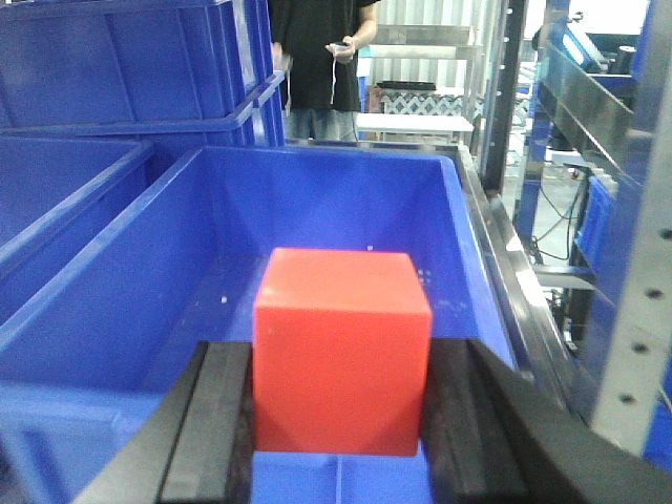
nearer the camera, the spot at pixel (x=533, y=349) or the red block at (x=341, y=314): the red block at (x=341, y=314)
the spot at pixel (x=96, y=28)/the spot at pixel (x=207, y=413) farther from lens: the spot at pixel (x=96, y=28)
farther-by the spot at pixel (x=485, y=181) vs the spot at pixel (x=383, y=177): 32.2 centimetres
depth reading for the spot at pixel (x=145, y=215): 53.9 centimetres
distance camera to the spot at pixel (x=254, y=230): 76.0 centimetres
